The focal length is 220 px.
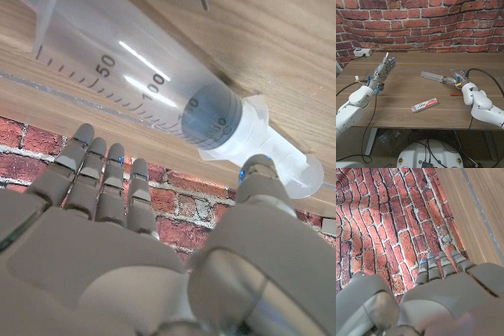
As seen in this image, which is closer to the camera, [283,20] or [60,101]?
[283,20]

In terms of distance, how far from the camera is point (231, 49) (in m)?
0.152

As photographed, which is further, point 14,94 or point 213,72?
point 14,94

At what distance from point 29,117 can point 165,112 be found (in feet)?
1.273

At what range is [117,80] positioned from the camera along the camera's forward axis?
0.123 meters

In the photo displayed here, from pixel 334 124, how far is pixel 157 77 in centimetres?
17.6

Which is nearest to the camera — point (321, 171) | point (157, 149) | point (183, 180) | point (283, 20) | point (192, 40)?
point (283, 20)

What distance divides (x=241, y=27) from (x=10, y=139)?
1.755 feet

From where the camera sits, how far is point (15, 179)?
47.8 centimetres

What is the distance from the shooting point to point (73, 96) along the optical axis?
0.268 m

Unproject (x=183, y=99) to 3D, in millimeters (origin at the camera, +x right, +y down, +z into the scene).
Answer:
(9, -39, 142)

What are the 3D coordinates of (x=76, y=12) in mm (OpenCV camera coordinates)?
(-45, -71, 103)

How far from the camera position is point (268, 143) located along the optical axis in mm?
234

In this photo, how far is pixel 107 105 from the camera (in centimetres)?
27.6

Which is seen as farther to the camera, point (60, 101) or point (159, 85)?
point (60, 101)

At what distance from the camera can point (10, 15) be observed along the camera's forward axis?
0.147m

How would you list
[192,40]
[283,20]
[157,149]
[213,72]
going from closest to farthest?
[283,20] → [192,40] → [213,72] → [157,149]

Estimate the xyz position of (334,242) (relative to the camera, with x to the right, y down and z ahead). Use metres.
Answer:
(0.520, 0.223, 0.800)

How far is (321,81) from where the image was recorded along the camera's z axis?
16.9cm

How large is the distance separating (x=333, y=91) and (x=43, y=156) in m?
0.540

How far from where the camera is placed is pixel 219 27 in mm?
136

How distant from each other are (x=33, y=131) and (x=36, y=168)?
0.276 feet

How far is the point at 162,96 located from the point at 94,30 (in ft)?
0.166
